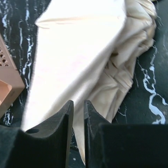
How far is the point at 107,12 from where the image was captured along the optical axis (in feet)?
0.670

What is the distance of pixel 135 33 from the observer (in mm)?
214

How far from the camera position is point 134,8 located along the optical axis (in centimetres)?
21.9

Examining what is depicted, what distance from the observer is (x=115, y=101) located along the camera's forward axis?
0.257 metres

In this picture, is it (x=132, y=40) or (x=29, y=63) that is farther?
(x=29, y=63)

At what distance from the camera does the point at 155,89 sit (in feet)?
0.819

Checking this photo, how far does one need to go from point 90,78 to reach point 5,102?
373 mm

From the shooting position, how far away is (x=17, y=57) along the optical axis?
476 mm

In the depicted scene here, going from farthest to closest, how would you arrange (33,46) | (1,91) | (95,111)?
(1,91)
(33,46)
(95,111)

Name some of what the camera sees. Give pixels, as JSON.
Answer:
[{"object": "umbrella", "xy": [77, 59]}]

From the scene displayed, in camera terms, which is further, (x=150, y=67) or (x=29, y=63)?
(x=29, y=63)

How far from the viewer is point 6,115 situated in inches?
21.03

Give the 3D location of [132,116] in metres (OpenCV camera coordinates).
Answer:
(0.089, 0.060, 0.274)

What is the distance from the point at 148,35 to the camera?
0.228 metres

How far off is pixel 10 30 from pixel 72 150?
0.411 metres

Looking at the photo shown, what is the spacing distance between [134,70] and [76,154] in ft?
0.793

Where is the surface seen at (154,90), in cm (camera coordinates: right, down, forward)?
(11.8, 1.1, 25.0)

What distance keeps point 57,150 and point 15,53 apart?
48.2 centimetres
